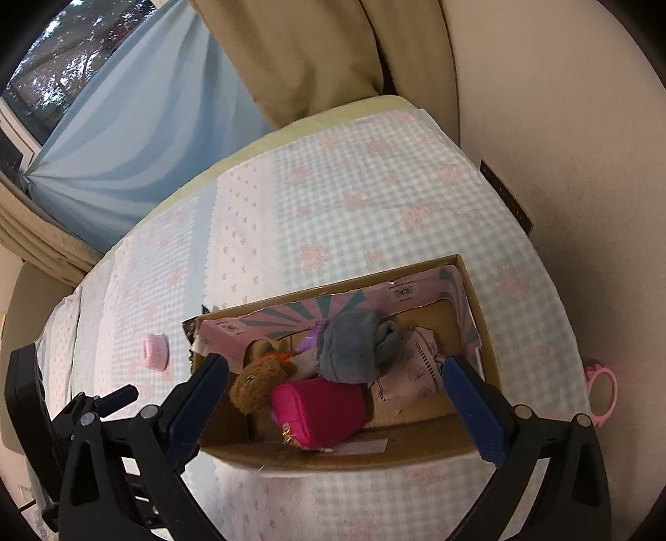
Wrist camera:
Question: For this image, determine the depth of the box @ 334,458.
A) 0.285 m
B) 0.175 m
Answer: B

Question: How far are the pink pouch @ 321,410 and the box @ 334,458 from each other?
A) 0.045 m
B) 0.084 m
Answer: A

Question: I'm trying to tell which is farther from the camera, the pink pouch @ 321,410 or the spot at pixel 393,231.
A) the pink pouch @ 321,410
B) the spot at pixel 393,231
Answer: B

